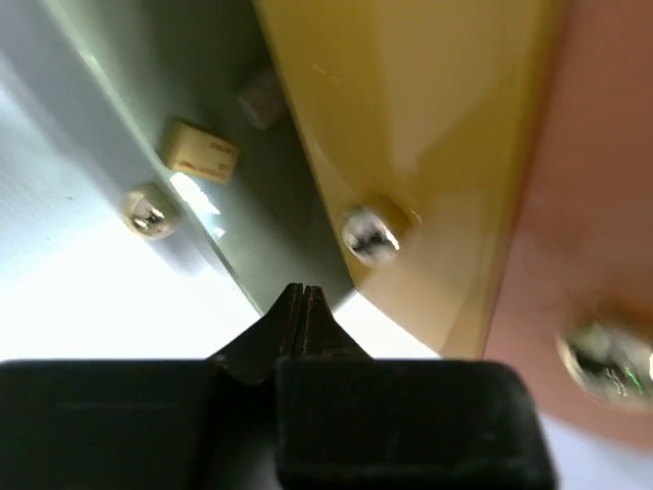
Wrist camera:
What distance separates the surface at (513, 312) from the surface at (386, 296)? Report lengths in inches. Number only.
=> 3.3
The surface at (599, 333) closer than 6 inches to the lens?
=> yes
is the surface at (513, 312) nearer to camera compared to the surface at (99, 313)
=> yes
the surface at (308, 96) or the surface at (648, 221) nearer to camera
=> surface at (648, 221)
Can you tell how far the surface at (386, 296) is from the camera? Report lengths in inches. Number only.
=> 8.0
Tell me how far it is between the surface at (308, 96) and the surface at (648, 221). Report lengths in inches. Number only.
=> 3.6
